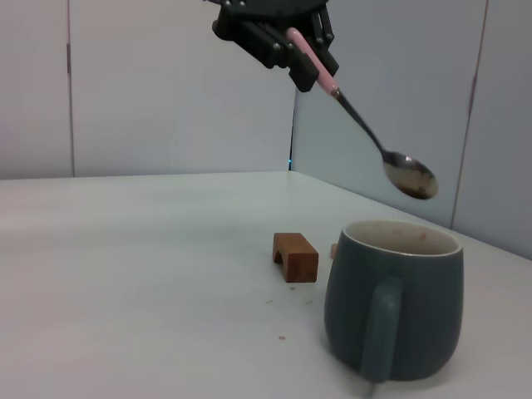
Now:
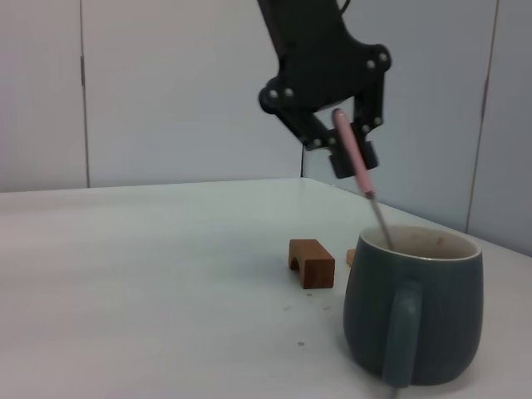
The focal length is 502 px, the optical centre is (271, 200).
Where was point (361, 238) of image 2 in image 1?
[342, 233]
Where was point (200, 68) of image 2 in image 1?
[189, 59]
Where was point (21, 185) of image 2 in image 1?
[4, 174]
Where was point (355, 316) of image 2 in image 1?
[335, 310]
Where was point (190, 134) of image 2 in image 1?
[178, 125]
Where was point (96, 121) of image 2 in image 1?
[82, 110]
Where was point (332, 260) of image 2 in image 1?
[316, 254]
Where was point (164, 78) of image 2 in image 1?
[151, 68]
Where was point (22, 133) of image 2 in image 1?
[6, 121]
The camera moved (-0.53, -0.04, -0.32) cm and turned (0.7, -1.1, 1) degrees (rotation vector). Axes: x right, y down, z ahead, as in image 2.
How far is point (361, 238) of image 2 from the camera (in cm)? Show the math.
In image 1: (342, 233)
Lens distortion: small
Corrected for the turn = (342, 233) rotated by (-0.7, 1.1, -1) degrees = (353, 238)
Parallax in x = 353 - 361 = -8 px, too small to triangulate
Depth: about 34.3 cm
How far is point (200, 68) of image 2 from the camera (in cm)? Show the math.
In image 1: (189, 59)
Lens distortion: small
Corrected for the turn = (189, 59) rotated by (-0.7, 1.1, -1) degrees = (197, 67)
Parallax in x = 197 - 200 = -3 px, too small to triangulate
Depth: about 87.1 cm
